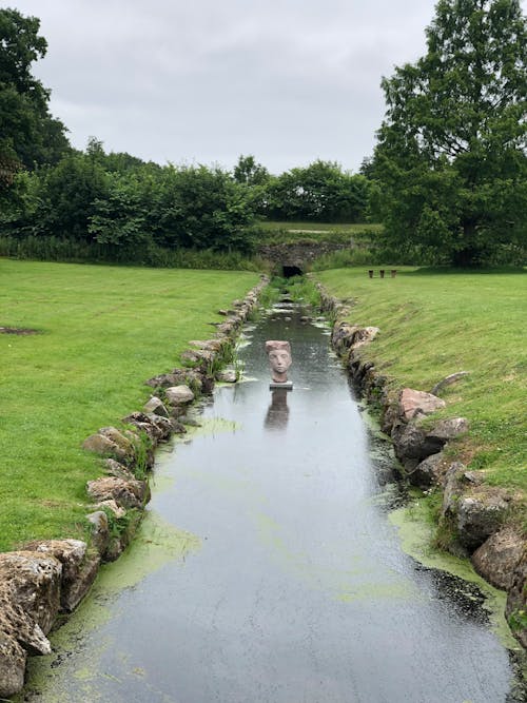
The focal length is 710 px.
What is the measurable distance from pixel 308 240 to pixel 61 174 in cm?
1967

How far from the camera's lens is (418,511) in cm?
909

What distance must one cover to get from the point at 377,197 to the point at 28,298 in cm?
2333

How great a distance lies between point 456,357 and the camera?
14.5 m

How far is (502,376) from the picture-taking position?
471 inches

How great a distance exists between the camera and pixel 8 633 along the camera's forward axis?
527cm

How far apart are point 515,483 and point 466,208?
31.4 meters

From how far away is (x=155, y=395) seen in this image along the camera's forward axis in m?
13.2

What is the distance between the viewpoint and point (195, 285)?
3638 centimetres

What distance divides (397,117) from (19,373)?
3307 centimetres

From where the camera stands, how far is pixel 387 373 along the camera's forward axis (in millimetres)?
15406

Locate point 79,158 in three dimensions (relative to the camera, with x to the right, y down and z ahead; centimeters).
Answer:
(-1394, -1462, 5344)

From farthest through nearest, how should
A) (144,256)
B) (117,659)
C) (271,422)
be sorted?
(144,256) > (271,422) > (117,659)

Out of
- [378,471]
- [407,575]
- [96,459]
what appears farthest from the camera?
[378,471]

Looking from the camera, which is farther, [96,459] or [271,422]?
[271,422]

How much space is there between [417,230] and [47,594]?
114ft

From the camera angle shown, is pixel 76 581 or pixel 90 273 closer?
pixel 76 581

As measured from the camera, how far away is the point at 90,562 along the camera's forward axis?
22.3ft

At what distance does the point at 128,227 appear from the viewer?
50.1 m

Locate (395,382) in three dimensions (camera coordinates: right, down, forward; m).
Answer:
(2.72, 0.63, 14.50)

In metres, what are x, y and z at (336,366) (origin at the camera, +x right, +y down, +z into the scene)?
(2.05, 0.41, 19.69)

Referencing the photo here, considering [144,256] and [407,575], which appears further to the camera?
[144,256]

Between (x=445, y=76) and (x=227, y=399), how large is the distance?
96.8ft
